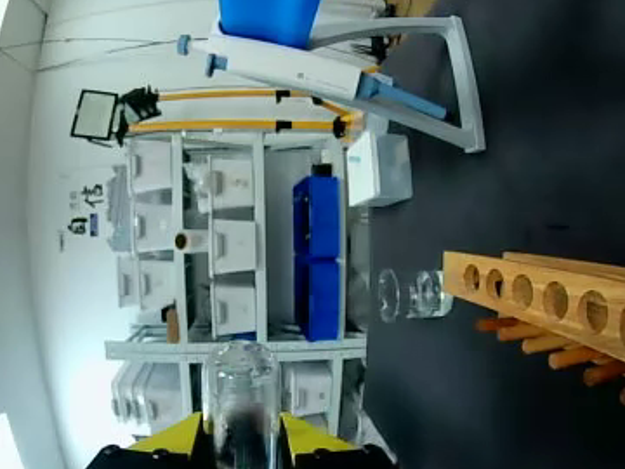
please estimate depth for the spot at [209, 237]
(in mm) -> Its depth is about 1709 millimetres.
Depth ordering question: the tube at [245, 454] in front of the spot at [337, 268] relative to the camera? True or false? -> True.
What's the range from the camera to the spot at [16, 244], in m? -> About 1.937 metres from the camera.
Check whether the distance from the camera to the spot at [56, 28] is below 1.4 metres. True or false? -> False.
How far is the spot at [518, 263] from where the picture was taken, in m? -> About 0.208 metres.
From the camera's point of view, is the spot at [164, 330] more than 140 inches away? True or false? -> False.
